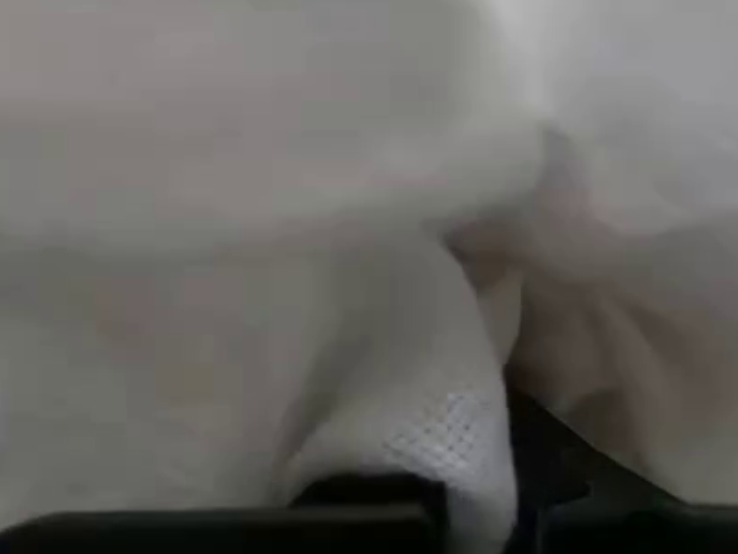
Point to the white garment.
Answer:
(426,437)

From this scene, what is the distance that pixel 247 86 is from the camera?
0.522 feet

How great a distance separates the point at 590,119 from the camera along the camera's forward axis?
163 millimetres

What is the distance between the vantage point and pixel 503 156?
0.518 ft

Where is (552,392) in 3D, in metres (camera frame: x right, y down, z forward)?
(0.051, 0.032, 0.161)

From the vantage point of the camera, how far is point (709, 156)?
0.154 m

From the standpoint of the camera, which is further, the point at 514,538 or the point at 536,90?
the point at 536,90

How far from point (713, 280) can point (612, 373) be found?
37 millimetres

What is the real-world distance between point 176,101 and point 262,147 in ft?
0.084

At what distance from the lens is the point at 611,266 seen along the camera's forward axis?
0.159 metres

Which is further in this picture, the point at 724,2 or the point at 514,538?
the point at 724,2

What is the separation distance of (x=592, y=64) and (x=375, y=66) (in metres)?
0.061

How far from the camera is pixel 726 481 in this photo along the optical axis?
5.78 inches

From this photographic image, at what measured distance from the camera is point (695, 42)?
16.3 cm

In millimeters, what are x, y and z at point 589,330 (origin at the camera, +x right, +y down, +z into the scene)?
(62, 15, 163)

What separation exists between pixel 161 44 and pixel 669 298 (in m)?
0.153

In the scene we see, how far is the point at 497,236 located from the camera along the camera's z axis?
16.0 cm

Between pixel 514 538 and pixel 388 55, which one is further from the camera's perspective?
pixel 388 55
